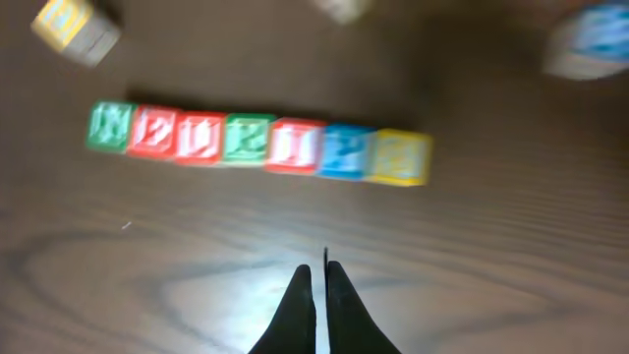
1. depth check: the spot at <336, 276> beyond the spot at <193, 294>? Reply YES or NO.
NO
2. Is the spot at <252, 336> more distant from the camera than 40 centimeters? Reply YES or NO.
NO
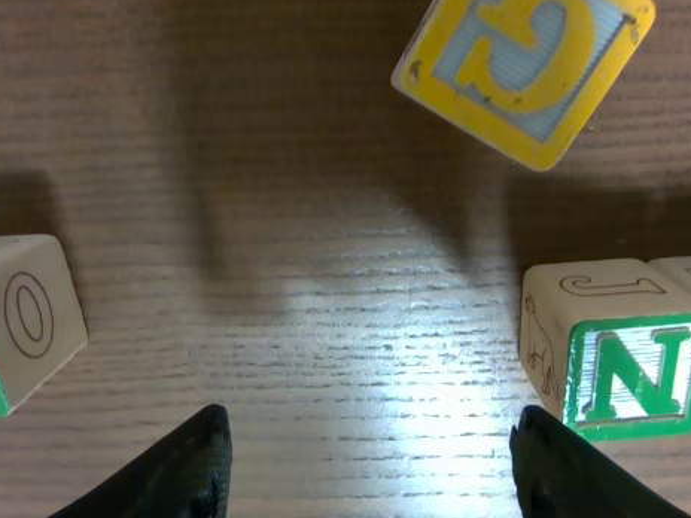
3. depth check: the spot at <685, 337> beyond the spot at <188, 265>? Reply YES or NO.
NO
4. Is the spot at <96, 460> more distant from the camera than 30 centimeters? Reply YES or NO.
NO
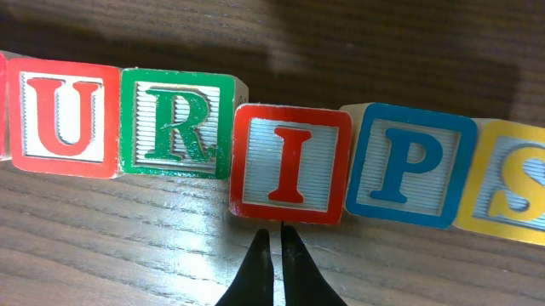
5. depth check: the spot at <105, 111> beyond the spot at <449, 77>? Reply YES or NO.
NO
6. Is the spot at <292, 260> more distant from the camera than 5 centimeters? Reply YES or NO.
YES
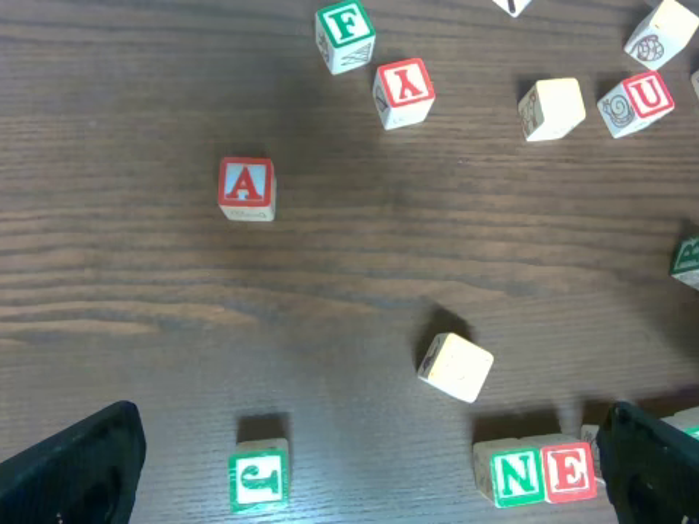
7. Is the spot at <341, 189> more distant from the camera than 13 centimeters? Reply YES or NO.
YES
